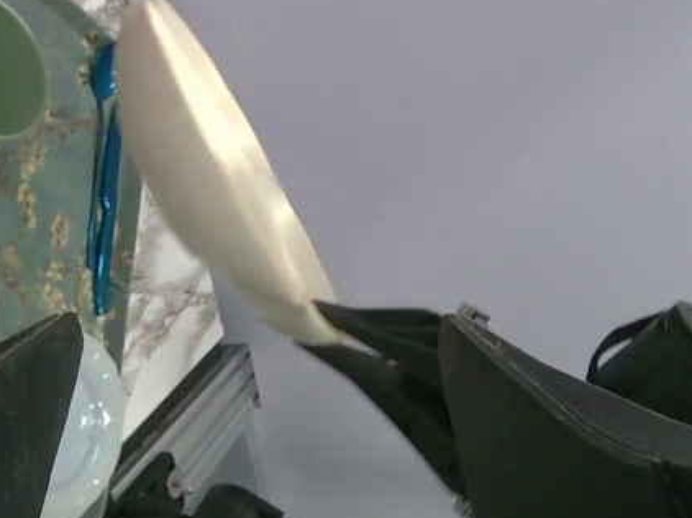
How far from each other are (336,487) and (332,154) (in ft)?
1.474

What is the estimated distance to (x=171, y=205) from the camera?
0.859 ft

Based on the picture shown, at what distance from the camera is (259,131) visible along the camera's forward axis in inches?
28.66

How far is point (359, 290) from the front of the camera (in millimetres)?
768

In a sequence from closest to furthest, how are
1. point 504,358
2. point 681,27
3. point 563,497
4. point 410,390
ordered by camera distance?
point 563,497 < point 504,358 < point 410,390 < point 681,27

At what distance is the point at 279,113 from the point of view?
717mm

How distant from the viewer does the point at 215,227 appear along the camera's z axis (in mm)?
257

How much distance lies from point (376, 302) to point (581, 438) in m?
0.687

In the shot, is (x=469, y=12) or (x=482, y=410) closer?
(x=482, y=410)

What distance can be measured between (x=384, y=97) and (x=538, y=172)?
0.177 metres

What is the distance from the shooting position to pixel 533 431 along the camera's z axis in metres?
0.096

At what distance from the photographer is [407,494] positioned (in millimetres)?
847

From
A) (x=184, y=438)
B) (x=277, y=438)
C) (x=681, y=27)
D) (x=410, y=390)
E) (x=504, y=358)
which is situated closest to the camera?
(x=504, y=358)

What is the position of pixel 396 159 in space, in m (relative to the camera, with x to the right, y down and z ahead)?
(0.053, -0.108, 0.706)

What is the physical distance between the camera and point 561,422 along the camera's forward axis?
0.287 ft

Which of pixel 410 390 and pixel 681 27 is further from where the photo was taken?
pixel 681 27

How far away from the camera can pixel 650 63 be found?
2.032ft

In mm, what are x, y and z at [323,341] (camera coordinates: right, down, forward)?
(-12, 44, 347)

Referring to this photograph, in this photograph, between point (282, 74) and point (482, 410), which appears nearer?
point (482, 410)

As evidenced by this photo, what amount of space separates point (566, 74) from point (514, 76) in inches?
1.90

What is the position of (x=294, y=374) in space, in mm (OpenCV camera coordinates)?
(-68, 148, 826)

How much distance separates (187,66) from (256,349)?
60.5 cm
